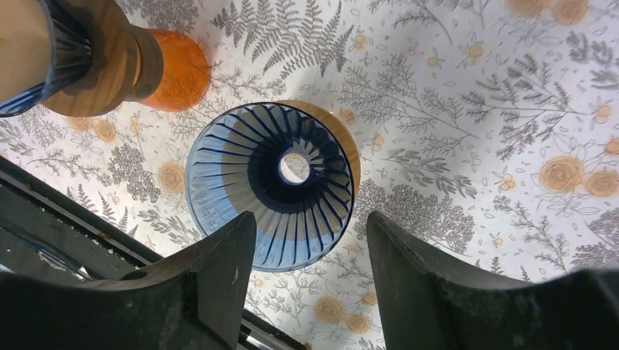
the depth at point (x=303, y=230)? about 0.202 m
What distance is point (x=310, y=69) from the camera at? about 0.347 m
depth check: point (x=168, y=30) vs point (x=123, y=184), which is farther point (x=123, y=184)
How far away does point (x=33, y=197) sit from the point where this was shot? about 0.447 m
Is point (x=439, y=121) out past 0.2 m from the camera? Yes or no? yes
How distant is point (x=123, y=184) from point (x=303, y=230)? about 0.323 m
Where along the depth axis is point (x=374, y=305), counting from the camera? about 0.391 m
